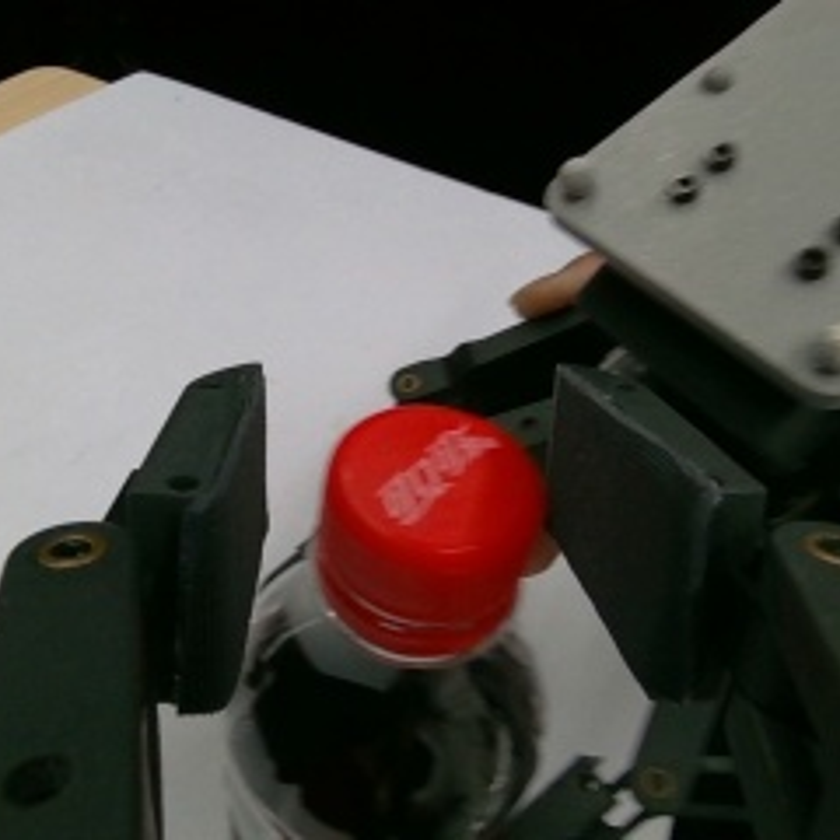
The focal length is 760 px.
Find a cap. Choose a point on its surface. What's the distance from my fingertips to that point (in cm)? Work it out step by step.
Where the fingertips would meet: pixel (425, 433), depth ≈ 11.2 cm
Cap: pixel (428, 526), depth ≈ 8.9 cm
Ahead = object depth - fingertip depth = 8.9 - 11.2 = -2.3 cm
Right of the fingertips ≈ -0.2 cm
Down from the fingertips ≈ 1.0 cm
Distance = √(ahead² + right² + down²) = √((-2.3)² + (-0.2)² + 1.0²) = 2.5 cm
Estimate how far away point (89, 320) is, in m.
0.387
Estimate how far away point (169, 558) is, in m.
0.074
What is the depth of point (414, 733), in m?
0.103
